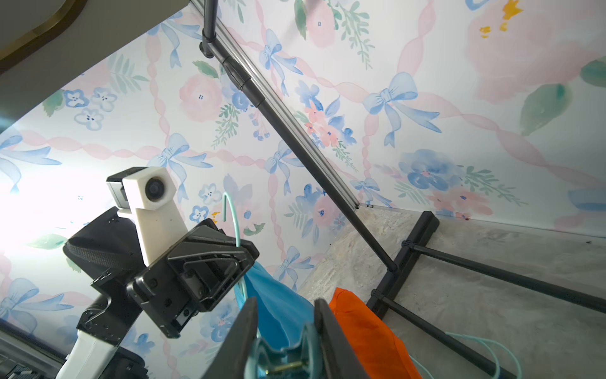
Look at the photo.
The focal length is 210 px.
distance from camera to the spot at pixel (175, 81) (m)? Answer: 0.69 meters
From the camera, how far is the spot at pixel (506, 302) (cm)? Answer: 39 centimeters
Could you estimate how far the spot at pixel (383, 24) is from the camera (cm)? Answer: 40 centimeters
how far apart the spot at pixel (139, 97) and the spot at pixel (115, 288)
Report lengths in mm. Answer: 589 millimeters
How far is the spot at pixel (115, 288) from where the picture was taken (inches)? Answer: 10 inches
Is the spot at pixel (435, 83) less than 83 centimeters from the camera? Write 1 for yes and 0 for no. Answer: 1
